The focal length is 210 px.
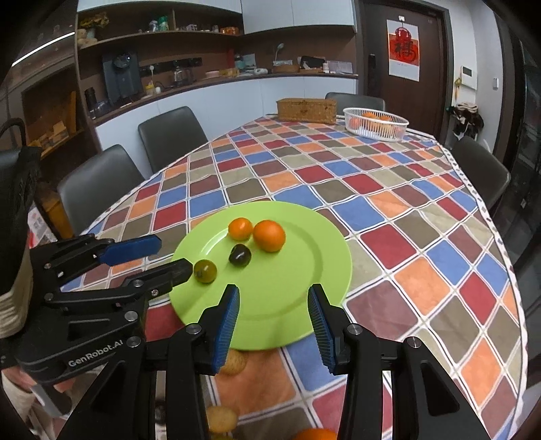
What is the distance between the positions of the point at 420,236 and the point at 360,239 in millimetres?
107

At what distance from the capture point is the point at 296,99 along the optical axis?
2.635 ft

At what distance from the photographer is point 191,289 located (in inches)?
8.66

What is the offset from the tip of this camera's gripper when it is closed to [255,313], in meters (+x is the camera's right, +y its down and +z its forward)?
(-0.020, 0.045, 0.073)

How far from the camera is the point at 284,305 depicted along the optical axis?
207 mm

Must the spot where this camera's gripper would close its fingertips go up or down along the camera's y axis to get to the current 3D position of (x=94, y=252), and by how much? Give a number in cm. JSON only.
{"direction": "up", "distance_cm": 2.2}

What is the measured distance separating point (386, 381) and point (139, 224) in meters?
0.455

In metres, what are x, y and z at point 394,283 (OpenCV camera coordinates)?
(0.145, 0.060, 0.216)

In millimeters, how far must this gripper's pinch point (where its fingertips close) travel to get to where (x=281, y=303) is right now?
89

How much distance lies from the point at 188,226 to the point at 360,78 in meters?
2.057

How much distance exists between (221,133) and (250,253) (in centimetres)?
141.1

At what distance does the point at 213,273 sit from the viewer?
0.755ft

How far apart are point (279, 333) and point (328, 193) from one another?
270 mm

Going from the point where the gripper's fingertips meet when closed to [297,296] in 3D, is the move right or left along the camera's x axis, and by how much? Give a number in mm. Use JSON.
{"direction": "right", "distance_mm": 24}

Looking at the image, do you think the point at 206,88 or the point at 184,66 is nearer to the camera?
the point at 206,88

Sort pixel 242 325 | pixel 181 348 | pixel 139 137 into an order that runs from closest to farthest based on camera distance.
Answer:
pixel 181 348 → pixel 242 325 → pixel 139 137

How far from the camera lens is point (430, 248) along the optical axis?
0.246 metres

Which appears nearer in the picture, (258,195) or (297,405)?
(297,405)

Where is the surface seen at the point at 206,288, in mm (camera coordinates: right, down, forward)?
(-79, 64, 229)

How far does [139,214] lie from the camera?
0.377m

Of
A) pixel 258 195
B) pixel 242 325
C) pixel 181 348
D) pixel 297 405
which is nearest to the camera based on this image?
pixel 181 348

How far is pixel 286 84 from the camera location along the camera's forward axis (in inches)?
61.91

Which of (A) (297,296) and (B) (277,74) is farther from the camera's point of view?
(B) (277,74)

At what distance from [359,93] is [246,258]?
1951 mm

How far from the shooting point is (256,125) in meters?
0.817

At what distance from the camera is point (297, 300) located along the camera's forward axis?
20.8cm

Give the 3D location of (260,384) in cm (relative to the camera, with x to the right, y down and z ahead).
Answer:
(-1.2, 13.6, 15.2)
